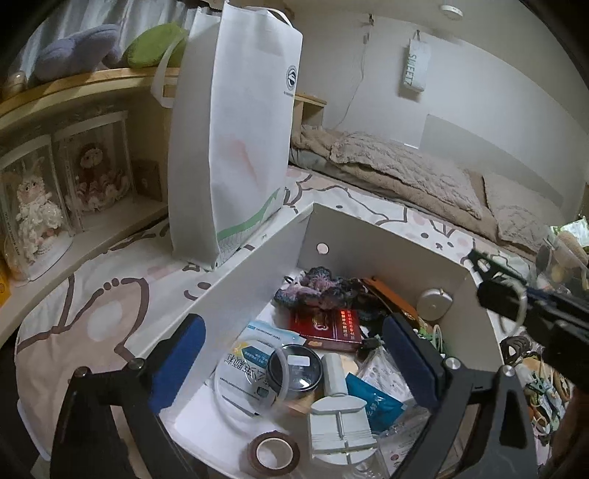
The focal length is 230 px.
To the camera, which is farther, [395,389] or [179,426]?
[395,389]

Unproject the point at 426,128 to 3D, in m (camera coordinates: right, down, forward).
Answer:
(0.714, -0.656, 0.910)

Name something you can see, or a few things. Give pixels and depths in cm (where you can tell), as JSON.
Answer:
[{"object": "metal bell", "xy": [434, 300], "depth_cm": 28.3}, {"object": "red booklet", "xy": [326, 324], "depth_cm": 25.4}, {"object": "tall white tote bag", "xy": [236, 140], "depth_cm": 25.6}, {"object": "wooden shelf", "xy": [74, 88]}, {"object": "tape roll", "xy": [272, 453]}, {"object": "dark round tin", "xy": [295, 372], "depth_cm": 16.8}]

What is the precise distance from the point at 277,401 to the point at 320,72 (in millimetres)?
1408

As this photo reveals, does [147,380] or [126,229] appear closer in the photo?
[147,380]

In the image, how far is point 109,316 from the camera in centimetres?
20.4

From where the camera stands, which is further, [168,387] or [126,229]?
[126,229]

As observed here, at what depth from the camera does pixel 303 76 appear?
39.87 inches

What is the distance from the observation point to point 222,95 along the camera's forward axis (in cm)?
20.6

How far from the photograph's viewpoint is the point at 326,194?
0.645m

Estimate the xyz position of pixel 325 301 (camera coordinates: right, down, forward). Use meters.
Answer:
(0.038, 0.054, 0.247)

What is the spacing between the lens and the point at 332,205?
59.5cm

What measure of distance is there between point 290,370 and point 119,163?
0.488m

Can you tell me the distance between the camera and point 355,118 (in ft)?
3.451

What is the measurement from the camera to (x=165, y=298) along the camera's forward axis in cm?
25.3

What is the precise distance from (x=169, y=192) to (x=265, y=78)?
20.3cm

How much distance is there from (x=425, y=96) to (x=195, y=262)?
128.2 centimetres

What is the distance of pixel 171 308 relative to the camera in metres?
0.243
